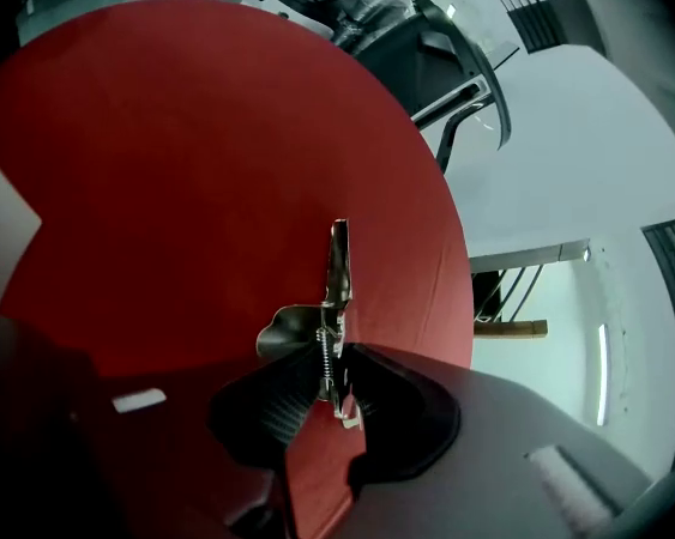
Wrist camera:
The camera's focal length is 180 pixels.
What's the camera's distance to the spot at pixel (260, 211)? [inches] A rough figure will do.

4 inches

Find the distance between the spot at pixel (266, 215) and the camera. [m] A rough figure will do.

0.12 meters

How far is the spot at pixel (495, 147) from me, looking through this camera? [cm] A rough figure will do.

52 centimeters

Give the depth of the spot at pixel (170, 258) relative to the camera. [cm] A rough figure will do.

8 centimeters

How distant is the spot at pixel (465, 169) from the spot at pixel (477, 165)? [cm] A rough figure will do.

6 centimeters

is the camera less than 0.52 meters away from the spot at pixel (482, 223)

no

